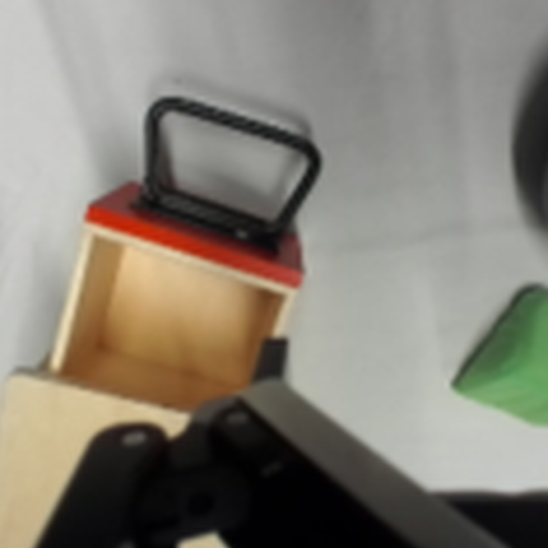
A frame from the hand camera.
How distant is pixel (383, 429) from the open drawer at (174, 308) in metres? Digits only. 0.191
How do the open drawer at (174, 308) and the box at (48, 471) compare, which is closer to the camera? box
Is it the case that pixel (67, 332) is closer to the camera than pixel (192, 313)? Return a boolean. True
Farther one, pixel (513, 308) or pixel (225, 267)? pixel (513, 308)
Depth to the handle at (229, 169), please. [metres] Digits only. 0.374
Give me the range from the camera to pixel (248, 202). [metres] Digits only. 0.381
Taking depth into account, what's the distance between the handle at (229, 169) and the box at (48, 471) in metres? Digits only. 0.212
If I'm looking through this camera, how far away is pixel (141, 104) in metres? Digits only. 0.362
